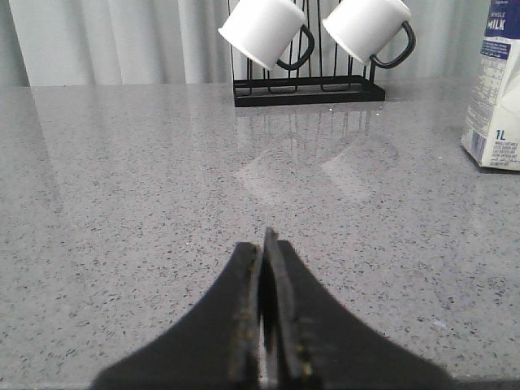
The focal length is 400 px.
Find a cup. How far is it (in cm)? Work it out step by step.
Position in the image: (361, 26)
Edges: (330, 34), (413, 34)
Apparent span = 413 − 330 = 83 px
Actual span ≈ 10.9 cm
Depth = focal length × actual span ÷ apparent span = 400 × 10.9 ÷ 83 = 52.5 cm
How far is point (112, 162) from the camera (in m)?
0.404
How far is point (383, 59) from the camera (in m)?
0.768
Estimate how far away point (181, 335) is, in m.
0.069
